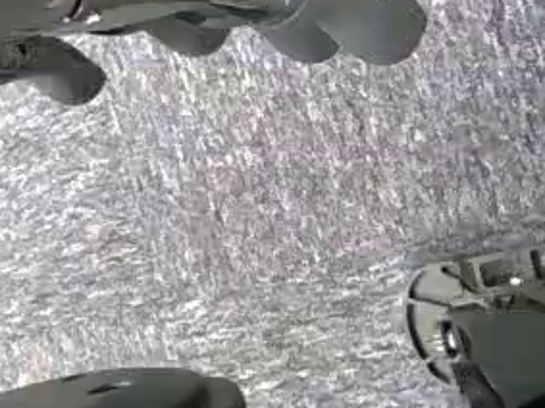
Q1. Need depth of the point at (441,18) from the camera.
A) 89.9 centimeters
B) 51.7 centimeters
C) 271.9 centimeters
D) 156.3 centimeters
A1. B)

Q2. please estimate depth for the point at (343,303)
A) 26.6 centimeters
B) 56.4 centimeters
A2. B)

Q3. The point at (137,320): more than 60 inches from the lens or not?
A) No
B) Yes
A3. A)

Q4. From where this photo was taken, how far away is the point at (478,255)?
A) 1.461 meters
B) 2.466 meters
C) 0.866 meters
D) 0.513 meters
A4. D)

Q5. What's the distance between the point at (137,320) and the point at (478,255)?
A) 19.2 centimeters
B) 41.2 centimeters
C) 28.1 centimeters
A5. C)

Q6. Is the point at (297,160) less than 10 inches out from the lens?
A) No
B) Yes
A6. A)

